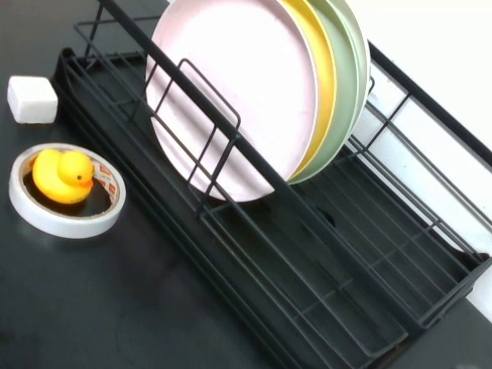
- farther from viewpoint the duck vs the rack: the rack
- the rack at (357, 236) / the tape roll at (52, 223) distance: 318 mm
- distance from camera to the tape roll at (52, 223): 483 mm
